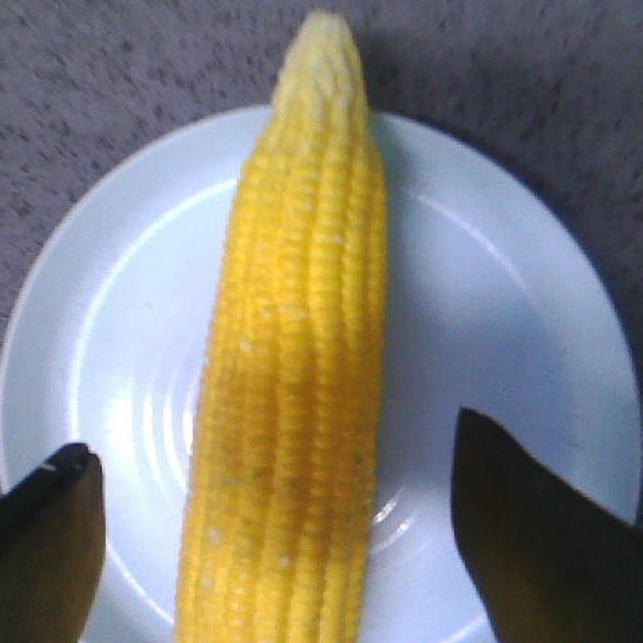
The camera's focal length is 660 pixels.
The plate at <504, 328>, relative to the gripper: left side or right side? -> right
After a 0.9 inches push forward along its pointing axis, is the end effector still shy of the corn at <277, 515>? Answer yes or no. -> yes
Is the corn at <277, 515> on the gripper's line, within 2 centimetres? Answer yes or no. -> no
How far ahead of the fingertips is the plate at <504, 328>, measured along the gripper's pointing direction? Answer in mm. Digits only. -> 75
